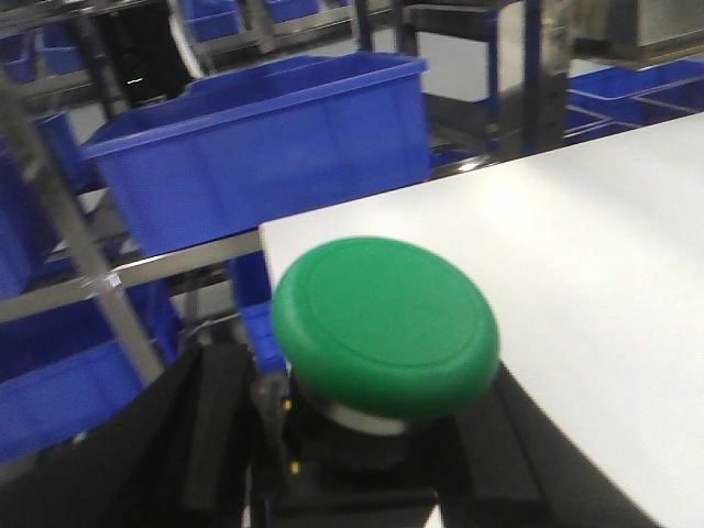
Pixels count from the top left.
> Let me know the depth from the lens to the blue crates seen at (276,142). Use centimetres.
72.2 cm
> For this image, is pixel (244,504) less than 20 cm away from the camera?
yep
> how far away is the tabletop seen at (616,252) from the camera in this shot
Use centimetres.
53.8 cm
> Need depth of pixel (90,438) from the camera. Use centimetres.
7.8 cm
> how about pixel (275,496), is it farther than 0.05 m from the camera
yep
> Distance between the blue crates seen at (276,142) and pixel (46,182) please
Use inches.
11.2 in
